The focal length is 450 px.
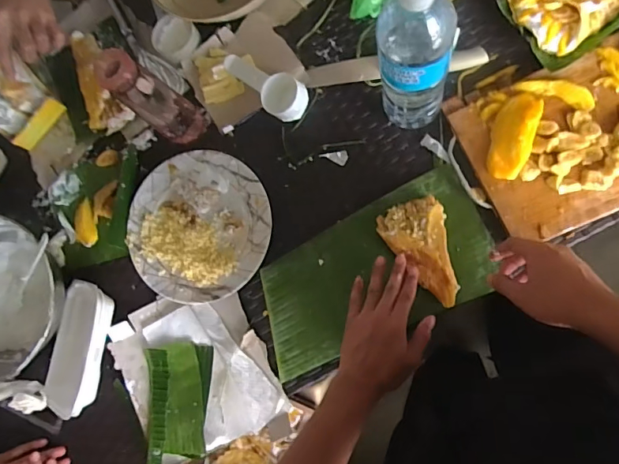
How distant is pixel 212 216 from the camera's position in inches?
25.89

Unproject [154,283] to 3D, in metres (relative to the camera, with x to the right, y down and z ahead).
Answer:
(-0.226, 0.075, 0.652)

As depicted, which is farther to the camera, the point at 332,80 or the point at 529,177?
the point at 332,80

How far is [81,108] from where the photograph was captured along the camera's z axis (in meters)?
0.73

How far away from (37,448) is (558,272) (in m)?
0.72

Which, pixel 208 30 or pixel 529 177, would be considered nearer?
pixel 529 177

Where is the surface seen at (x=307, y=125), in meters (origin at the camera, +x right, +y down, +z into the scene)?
(-0.003, -0.155, 0.650)

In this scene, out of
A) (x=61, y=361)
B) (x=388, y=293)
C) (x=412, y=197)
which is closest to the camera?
(x=388, y=293)

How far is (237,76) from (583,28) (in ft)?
1.49

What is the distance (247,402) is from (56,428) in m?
0.30

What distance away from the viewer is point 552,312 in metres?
0.42

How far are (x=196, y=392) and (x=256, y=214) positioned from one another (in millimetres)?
266

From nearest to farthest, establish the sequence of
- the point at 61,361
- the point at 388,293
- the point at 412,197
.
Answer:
the point at 388,293 → the point at 412,197 → the point at 61,361

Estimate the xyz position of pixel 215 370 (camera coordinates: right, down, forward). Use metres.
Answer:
(-0.134, 0.196, 0.634)

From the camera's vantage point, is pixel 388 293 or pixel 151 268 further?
pixel 151 268

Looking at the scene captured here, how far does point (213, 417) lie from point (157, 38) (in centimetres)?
56.7

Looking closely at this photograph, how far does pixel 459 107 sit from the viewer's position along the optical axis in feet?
1.96

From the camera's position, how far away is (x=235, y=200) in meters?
0.65

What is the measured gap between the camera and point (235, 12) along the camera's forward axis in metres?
0.68

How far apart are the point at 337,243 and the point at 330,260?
2.5cm

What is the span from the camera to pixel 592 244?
1.17 m

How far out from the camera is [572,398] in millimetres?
433

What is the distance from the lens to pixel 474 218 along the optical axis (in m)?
0.59
